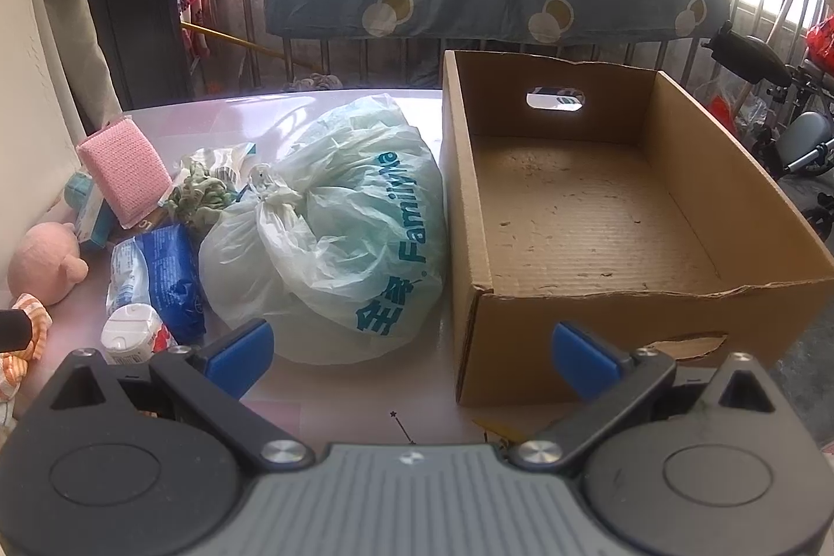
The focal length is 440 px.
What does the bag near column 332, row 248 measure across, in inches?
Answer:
7.7 in
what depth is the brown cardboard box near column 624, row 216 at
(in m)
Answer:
0.418 m
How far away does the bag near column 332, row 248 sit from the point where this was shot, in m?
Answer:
0.284 m
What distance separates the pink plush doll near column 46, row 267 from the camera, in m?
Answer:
0.303 m
